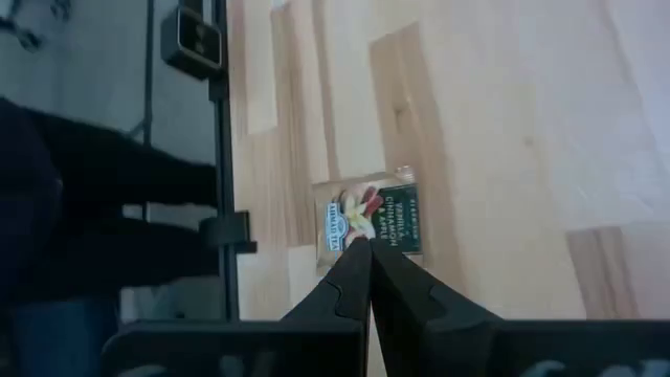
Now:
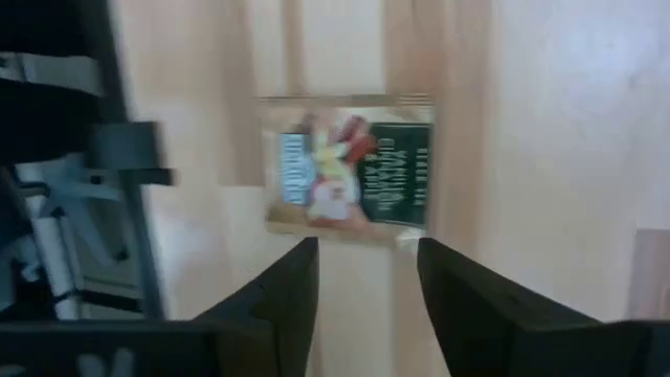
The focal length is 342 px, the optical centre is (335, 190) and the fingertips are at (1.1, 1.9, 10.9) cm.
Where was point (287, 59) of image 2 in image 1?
[328, 160]
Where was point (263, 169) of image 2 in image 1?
[316, 231]
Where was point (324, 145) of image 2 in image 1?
[352, 207]
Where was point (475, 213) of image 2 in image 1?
[454, 238]
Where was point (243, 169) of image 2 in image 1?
[302, 234]
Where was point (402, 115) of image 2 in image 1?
[397, 182]
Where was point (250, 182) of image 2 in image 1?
[307, 242]
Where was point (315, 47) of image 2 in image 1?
[344, 151]
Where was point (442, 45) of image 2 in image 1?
[415, 139]
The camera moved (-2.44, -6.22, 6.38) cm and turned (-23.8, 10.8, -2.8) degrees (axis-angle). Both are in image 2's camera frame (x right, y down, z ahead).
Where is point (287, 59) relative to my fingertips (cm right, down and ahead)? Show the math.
Match in image 1: (328, 160)
Lens distortion: small
Without the rotation = (328, 160) rotated by (23.8, -10.8, 2.8) degrees = (262, -3)
Parallax in y = -3 - 59 = -62 px
Pixels from centre = -3 - 190 = -193 px
Depth = (focal length × move down - pixels from centre × move ahead) / parallax = (342 × (-6.22) - (-193) × 6.38) / (-62) = (-2127.24 - (-1231.34)) / (-62) = -895.9 / (-62) = 14.4 cm
Right of the camera = (x - centre x) × depth / focal length = (287 - 335) × 14.4 / 342 = -2.0 cm
Down from the camera = (y - centre y) × depth / focal length = (59 - 190) × 14.4 / 342 = -5.5 cm
From the fingertips = (right, down, depth) - fingertips = (-2.0, -5.5, 14.4) - (1.1, 1.9, 10.9) = (-3.1, -7.4, 3.5) cm
Is that point where the fingertips would close? no
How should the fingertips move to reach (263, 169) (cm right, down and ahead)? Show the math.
Match in image 1: (316, 231)
Lens distortion: small
Without the rotation = (316, 231) rotated by (23.8, -10.8, 2.8) degrees = (248, 82)
Parallax in y = 82 - 169 = -87 px
Pixels from centre = 82 - 190 = -108 px
Depth = (focal length × move down - pixels from centre × move ahead) / parallax = (342 × (-6.22) - (-108) × 6.38) / (-87) = (-2127.24 - (-689.04)) / (-87) = -1438.2 / (-87) = 16.5 cm
Right of the camera = (x - centre x) × depth / focal length = (263 - 335) × 16.5 / 342 = -3.5 cm
Down from the camera = (y - centre y) × depth / focal length = (169 - 190) × 16.5 / 342 = -1.0 cm
From the fingertips = (right, down, depth) - fingertips = (-3.5, -1.0, 16.5) - (1.1, 1.9, 10.9) = (-4.6, -2.9, 5.6) cm
Is that point where the fingertips would close? no
